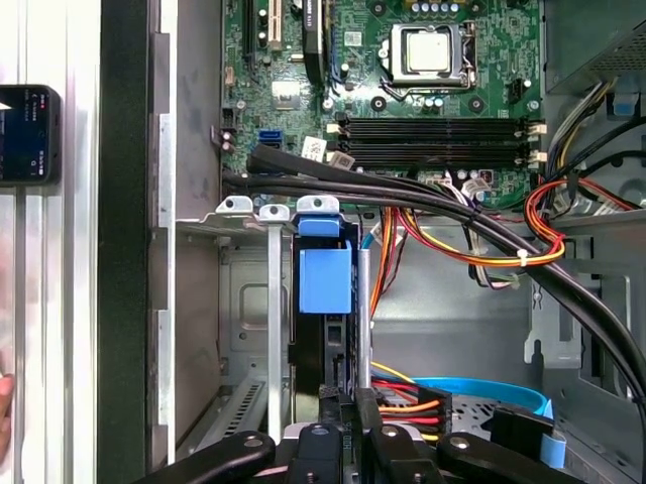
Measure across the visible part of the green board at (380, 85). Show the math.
Physical size: about 24.0 cm
Endpoints: (229, 85), (539, 85)
Size in the image = 539 - 229 = 310 px
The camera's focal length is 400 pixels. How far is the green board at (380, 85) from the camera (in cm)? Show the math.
Distance from the camera = focal length * physical size / size in the image = 400 * 24.0 / 310 = 31.0 cm
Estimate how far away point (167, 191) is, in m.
0.155
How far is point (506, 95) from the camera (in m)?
0.306
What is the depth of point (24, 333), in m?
0.327
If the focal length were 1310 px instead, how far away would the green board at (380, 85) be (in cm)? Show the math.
Distance from the camera = focal length * physical size / size in the image = 1310 * 24.0 / 310 = 101.4 cm
